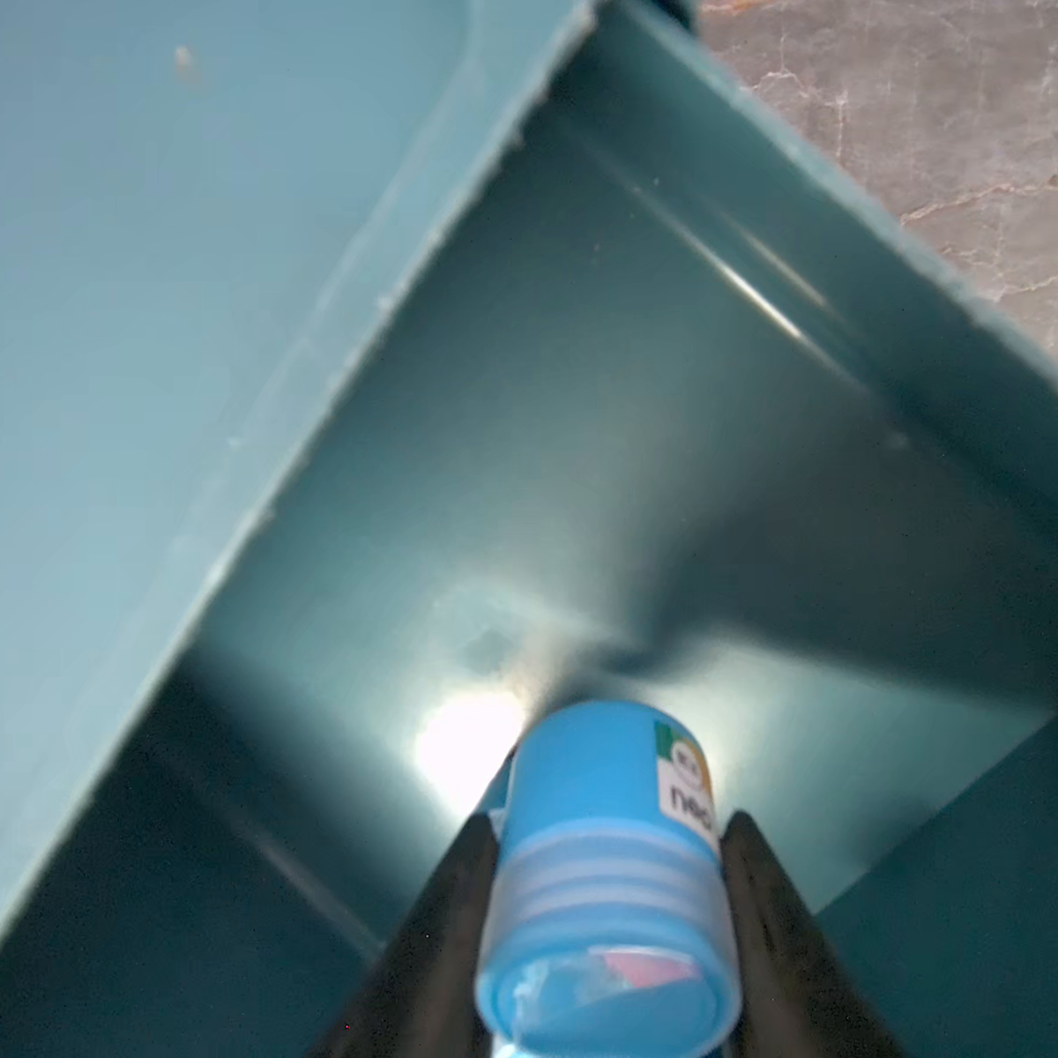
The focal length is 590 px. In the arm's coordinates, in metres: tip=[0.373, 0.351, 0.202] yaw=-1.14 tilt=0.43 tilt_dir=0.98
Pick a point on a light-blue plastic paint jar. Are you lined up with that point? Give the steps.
Light-blue plastic paint jar: at (606, 949)
Where the gripper would land: (604, 853)
Error right in the picture ≈ 0.007 m
Error up in the picture ≈ 0.009 m, after correcting for the viewing angle (in raw pixels, the point is below the landing spot)
Picture right, in the arm's axes = (cos(yaw), sin(yaw)) = (cos(-1.14), sin(-1.14)) = (0.418, -0.909)
Picture up, in the arm's axes = (-sin(yaw), cos(yaw)) = (0.909, 0.418)
Move = error right · picture right + error up · picture up = 0.007 · (0.418, -0.909) + 0.009 · (0.909, 0.418) = (0.011, -0.003) m
Goal = tip + move = (0.373, 0.351) + (0.011, -0.003) = (0.384, 0.348) m
Distance to move = √(0.011² + (-0.003)²) = 0.011 m
Lined up (within 0.02 m)? 0.011 < 0.02, so yes
